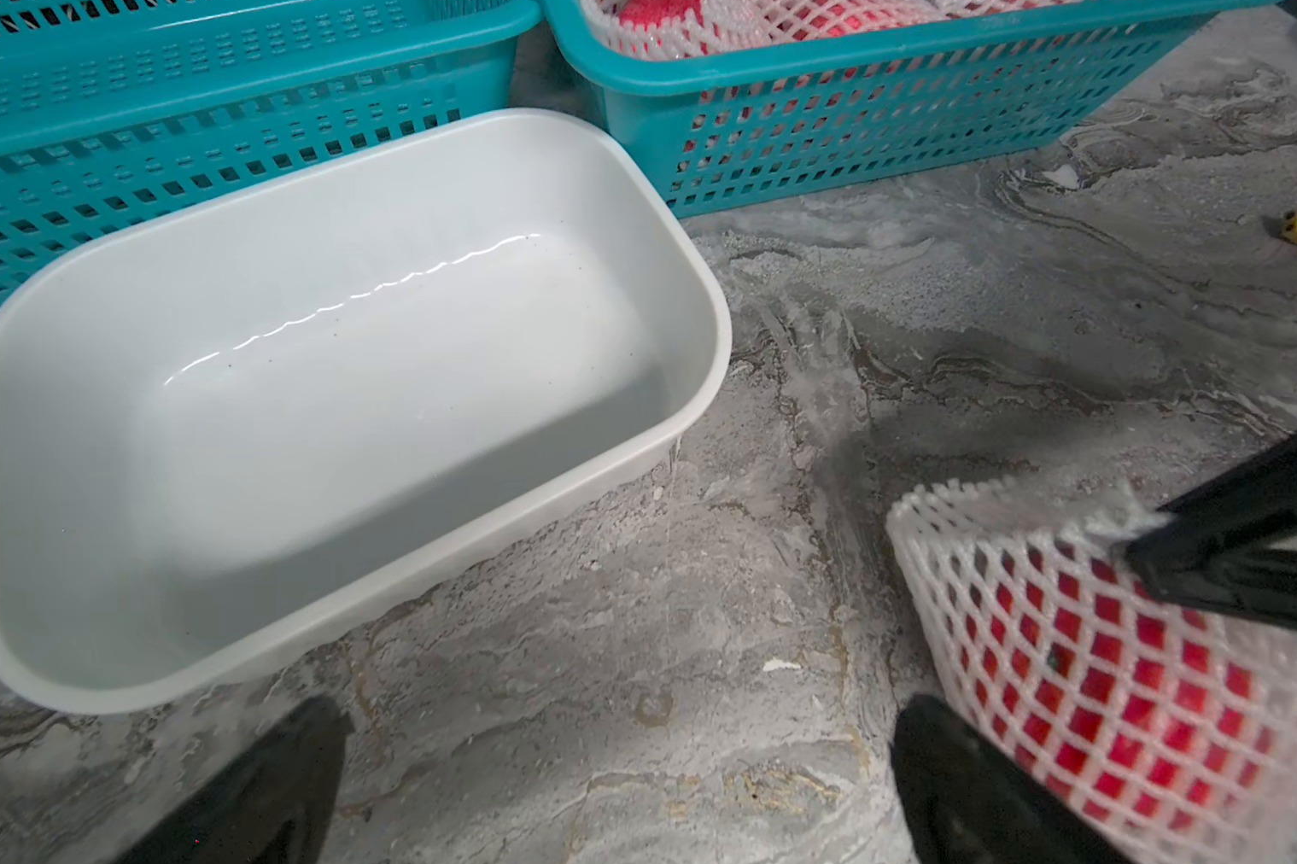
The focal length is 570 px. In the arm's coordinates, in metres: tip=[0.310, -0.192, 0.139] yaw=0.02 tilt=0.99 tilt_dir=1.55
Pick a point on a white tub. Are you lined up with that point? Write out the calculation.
White tub: at (314, 386)
Where the gripper would land, going straight down: (602, 748)
Error right in the image: about -0.131 m
Error up in the image: about 0.134 m
Image right, in the arm's axes = (cos(yaw), sin(yaw)) = (cos(0.02), sin(0.02)) = (1.000, 0.020)
Image up, in the arm's axes = (-sin(yaw), cos(yaw)) = (-0.020, 1.000)
Move = error right * image right + error up * image up = -0.131 * (1.000, 0.020) + 0.134 * (-0.020, 1.000) = (-0.134, 0.131) m
New position = tip + move = (0.310, -0.192) + (-0.134, 0.131) = (0.176, -0.061) m
Distance to move = sqrt((-0.134)^2 + 0.131^2) = 0.187 m
Lined up (within 0.02 m)? 0.187 >= 0.02, so no
